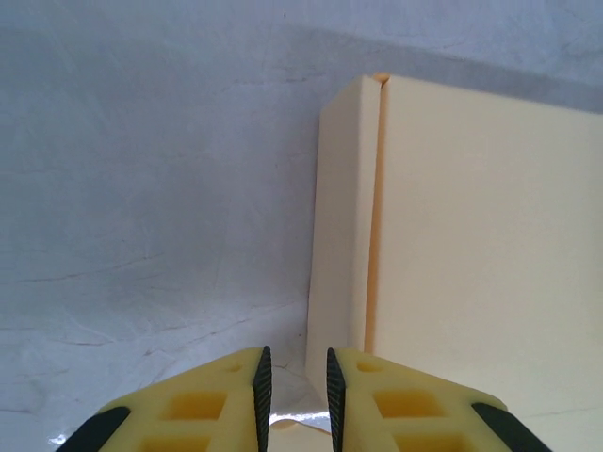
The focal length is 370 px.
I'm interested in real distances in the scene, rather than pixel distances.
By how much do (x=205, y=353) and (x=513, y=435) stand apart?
4.00 inches

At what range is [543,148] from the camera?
12.5 centimetres

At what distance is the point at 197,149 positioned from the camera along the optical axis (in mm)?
128

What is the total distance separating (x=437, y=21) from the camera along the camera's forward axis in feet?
0.50

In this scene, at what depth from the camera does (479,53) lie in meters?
0.16

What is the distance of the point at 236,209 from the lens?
0.13 meters

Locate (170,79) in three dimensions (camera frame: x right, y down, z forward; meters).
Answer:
(-0.043, -0.050, 0.124)

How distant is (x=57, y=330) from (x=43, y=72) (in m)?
0.08

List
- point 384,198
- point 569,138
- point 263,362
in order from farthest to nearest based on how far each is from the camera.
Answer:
point 569,138 > point 384,198 > point 263,362

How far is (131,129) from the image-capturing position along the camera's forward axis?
0.12m

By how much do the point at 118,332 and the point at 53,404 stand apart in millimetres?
29

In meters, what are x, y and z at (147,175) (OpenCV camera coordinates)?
(-0.050, -0.017, 0.123)

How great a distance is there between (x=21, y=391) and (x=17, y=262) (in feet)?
0.14

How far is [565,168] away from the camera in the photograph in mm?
129

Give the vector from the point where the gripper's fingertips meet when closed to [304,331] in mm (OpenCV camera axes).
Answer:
(3, 5, 49)

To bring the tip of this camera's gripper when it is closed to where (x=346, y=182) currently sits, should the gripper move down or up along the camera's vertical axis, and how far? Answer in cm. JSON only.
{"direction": "up", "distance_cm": 4.9}

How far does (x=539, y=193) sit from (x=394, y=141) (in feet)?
0.19

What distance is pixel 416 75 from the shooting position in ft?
0.49

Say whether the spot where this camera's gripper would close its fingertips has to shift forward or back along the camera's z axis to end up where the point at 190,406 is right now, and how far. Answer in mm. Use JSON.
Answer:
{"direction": "back", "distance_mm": 22}

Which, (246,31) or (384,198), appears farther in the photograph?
(246,31)

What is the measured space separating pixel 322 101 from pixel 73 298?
0.363 feet

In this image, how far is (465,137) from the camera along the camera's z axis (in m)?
0.11

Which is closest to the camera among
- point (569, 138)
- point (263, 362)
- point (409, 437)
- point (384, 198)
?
point (409, 437)

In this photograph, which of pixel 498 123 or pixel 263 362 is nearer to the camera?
pixel 263 362

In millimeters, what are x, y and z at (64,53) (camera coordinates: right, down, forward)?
(-73, -55, 115)

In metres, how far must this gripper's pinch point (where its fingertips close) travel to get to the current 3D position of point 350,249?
0.04

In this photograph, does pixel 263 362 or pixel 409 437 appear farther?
pixel 263 362
